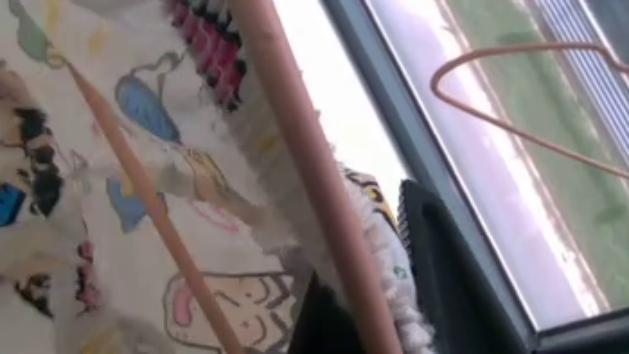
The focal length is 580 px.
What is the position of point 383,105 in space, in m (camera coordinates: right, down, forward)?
(0.191, -0.196, 1.626)

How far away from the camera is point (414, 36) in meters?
1.610

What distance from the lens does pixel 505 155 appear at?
1481 millimetres

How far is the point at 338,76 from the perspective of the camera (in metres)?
1.605

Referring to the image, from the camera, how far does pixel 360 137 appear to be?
1542 millimetres

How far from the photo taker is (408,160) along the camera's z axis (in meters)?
1.592

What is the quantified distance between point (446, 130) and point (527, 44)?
0.327 meters

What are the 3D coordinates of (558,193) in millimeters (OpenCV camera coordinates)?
(590, 39, 1396)

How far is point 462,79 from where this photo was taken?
1515mm

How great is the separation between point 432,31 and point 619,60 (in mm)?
496

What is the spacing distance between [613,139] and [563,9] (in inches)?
12.04

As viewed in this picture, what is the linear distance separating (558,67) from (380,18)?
54.4cm

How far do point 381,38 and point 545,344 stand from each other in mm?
929

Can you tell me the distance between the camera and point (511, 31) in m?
1.396

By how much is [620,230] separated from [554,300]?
0.268 m

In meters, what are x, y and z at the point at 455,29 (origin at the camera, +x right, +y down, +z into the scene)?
(0.361, -0.375, 1.507)

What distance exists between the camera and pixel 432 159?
157.1 cm

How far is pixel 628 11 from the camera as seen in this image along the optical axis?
1192 mm
